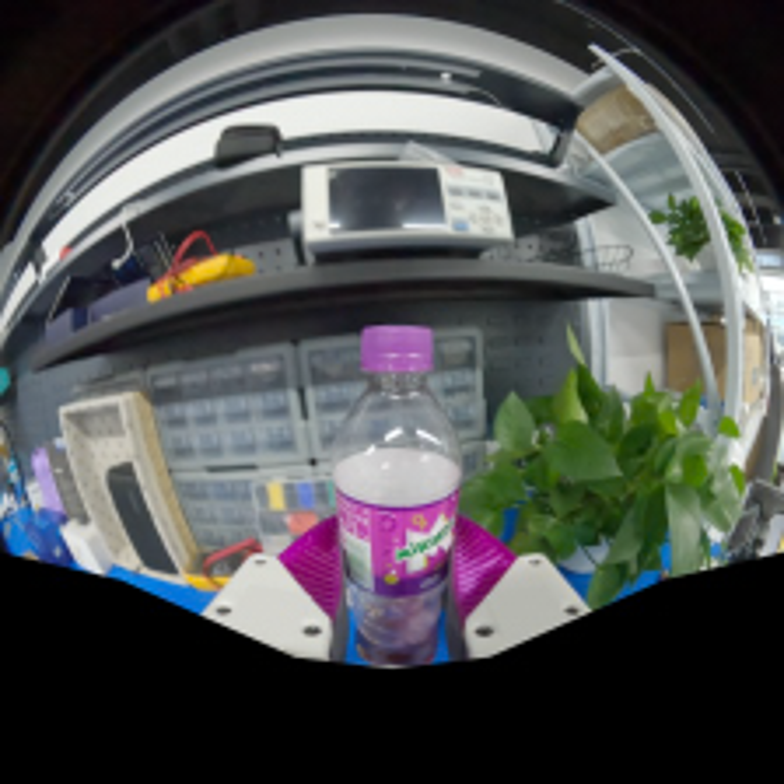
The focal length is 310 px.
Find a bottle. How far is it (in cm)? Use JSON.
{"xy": [397, 456], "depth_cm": 10.1}
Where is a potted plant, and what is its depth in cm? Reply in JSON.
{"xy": [582, 470], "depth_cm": 24.8}
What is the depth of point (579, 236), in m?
0.61
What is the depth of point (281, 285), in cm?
27.9
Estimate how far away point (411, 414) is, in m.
0.11
